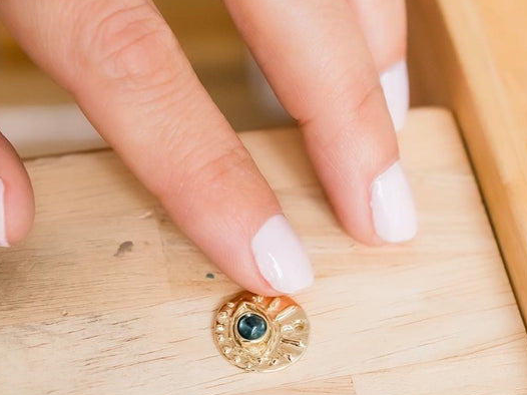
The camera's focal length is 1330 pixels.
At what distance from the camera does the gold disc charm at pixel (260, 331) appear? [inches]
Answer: 6.9
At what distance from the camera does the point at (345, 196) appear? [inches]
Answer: 7.3
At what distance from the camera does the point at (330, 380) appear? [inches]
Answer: 6.8
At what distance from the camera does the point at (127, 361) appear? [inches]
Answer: 6.8
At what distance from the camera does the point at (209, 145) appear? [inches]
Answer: 7.5
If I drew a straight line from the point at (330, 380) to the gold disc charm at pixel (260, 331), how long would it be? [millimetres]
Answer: 11
